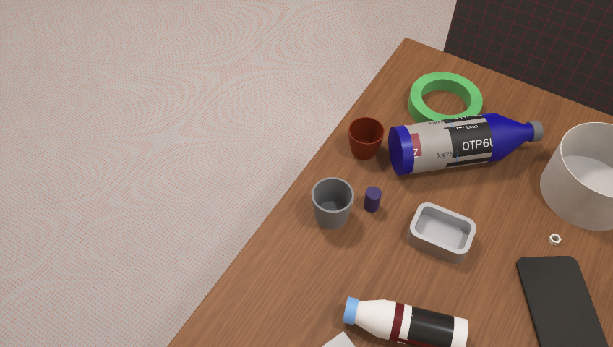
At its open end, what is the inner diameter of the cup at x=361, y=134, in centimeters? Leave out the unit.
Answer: 4.8
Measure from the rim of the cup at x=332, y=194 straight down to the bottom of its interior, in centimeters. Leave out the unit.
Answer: 4.6
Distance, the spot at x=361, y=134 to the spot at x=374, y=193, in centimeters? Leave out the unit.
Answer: 12.1
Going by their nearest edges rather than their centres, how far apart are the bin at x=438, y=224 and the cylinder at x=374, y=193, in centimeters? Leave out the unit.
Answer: 4.9
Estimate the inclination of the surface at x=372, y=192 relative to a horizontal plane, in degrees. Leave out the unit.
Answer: 0
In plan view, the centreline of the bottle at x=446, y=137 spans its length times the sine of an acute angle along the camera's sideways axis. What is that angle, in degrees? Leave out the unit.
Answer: 80
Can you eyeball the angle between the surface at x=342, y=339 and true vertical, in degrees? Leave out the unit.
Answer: 90
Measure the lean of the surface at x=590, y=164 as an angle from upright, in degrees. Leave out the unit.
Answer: 90
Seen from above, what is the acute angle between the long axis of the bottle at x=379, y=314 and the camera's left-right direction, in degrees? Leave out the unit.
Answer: 15
